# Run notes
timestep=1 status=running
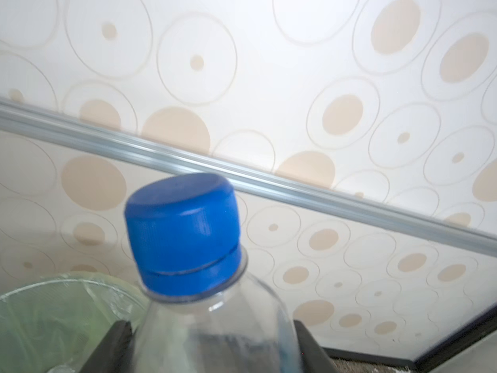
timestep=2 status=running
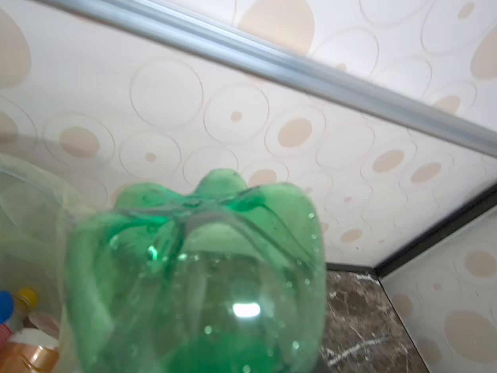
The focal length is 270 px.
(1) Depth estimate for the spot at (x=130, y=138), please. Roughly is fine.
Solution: 40 centimeters.
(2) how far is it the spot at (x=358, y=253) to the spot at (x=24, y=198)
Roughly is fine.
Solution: 82 centimeters.
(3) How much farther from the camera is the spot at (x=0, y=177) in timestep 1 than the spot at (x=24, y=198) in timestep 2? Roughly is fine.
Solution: 15 centimeters.
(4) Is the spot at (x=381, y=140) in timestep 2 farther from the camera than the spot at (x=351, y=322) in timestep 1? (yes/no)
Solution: No.
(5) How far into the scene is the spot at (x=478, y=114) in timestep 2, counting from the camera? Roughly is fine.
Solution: 54 centimeters.
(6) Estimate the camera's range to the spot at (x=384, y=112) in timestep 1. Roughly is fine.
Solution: 43 centimeters.
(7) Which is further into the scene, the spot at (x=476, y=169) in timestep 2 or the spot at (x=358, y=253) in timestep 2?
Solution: The spot at (x=358, y=253) in timestep 2.
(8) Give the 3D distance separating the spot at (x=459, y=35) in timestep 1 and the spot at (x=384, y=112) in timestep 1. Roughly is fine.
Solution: 11 centimeters.
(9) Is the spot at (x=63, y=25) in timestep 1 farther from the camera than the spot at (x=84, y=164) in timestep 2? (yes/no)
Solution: No.
